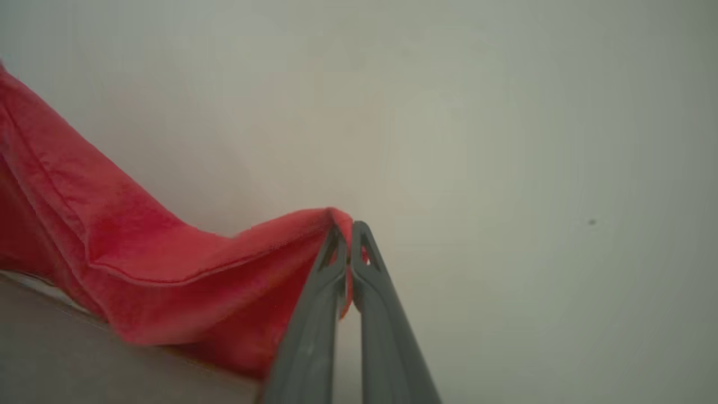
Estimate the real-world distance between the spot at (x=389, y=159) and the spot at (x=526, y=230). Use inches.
around 5.7 inches
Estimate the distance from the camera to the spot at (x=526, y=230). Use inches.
around 10.1 inches
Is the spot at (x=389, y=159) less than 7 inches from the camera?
no
